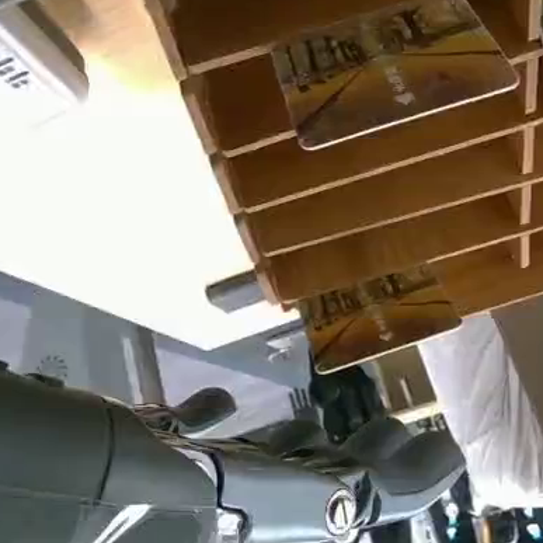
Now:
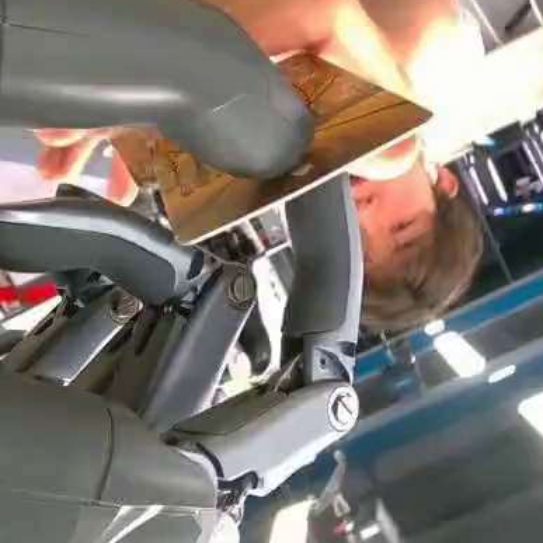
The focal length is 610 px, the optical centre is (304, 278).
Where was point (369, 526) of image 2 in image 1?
out of view
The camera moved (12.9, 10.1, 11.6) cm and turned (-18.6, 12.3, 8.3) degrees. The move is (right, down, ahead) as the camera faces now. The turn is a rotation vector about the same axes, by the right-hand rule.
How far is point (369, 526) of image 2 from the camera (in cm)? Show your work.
Match in image 1: out of view, so can't triangulate
Estimated depth: about 205.5 cm
